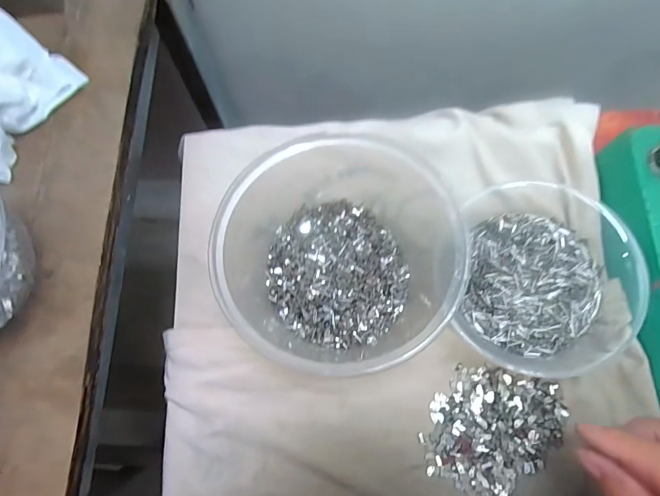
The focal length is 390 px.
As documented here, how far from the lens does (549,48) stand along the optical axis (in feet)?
1.739

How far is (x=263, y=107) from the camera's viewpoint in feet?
1.816

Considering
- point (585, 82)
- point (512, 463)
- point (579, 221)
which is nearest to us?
point (512, 463)

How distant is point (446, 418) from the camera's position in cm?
25.1

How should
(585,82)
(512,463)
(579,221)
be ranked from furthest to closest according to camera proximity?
(585,82), (579,221), (512,463)

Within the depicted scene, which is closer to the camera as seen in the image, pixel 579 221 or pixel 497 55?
pixel 579 221

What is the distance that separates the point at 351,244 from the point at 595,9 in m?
0.460

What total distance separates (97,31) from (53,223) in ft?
0.526

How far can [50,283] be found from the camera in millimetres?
262

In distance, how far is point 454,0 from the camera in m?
0.531

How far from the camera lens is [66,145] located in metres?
0.294

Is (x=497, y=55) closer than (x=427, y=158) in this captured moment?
No

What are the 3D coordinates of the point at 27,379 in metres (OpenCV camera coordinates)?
(-0.195, 0.085, 0.245)

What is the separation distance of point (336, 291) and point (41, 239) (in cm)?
20.4

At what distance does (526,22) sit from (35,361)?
0.629m

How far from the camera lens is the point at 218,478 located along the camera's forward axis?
24.6 cm

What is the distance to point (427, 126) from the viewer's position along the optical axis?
1.079 ft

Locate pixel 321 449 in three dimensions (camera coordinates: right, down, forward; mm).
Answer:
(-6, 134, 250)

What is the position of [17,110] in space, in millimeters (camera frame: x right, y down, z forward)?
(-220, -95, 286)

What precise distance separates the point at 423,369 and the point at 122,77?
0.306 m

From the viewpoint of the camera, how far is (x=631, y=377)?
0.797 feet

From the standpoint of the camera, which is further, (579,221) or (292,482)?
(579,221)

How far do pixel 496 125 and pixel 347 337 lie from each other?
0.670 feet
